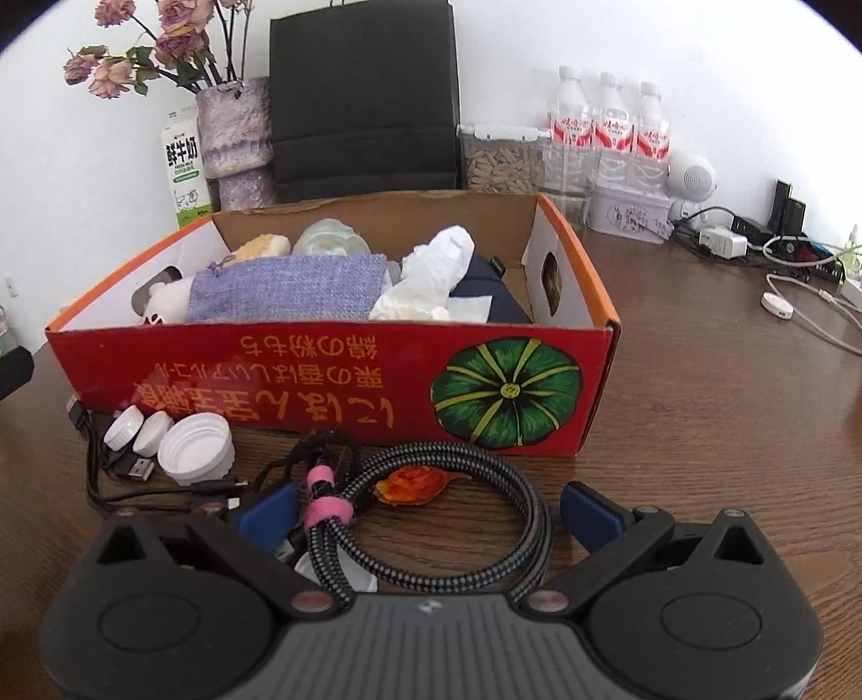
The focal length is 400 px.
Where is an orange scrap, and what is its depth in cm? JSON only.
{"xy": [411, 484], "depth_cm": 15.8}
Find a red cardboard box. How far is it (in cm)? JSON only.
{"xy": [333, 378], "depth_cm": 16.1}
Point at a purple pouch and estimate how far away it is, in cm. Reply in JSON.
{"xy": [285, 288], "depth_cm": 21.2}
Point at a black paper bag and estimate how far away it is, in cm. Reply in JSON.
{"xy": [362, 96], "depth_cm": 40.8}
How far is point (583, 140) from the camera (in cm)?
45.0
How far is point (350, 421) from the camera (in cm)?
17.8
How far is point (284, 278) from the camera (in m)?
0.21
